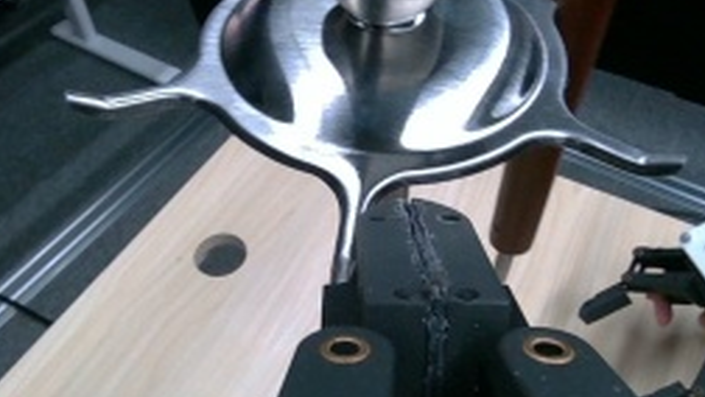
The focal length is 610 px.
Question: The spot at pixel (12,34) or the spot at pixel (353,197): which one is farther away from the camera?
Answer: spot at pixel (12,34)

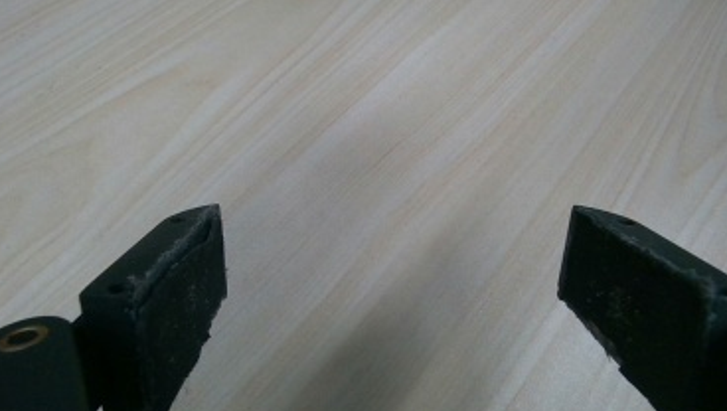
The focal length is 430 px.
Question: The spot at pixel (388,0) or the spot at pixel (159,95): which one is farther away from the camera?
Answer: spot at pixel (388,0)

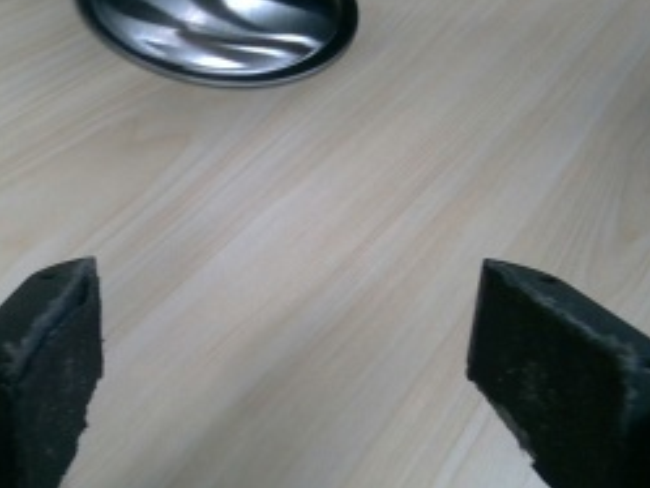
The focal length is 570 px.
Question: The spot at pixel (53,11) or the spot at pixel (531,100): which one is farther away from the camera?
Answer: spot at pixel (531,100)

